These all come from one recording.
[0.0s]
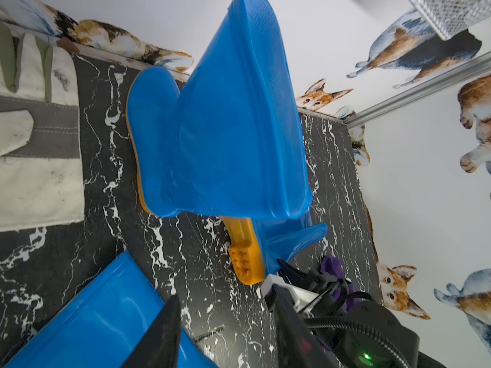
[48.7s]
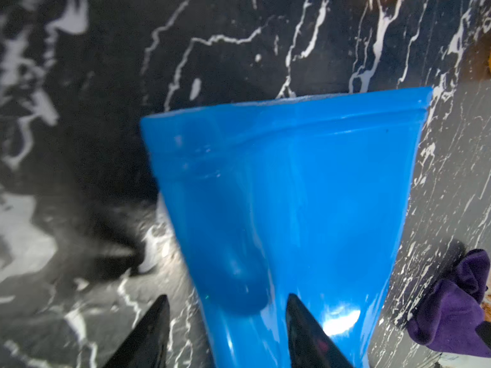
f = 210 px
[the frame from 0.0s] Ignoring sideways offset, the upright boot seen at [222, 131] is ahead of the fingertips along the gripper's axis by 0.121 meters.
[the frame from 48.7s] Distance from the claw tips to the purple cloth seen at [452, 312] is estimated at 0.441 meters.
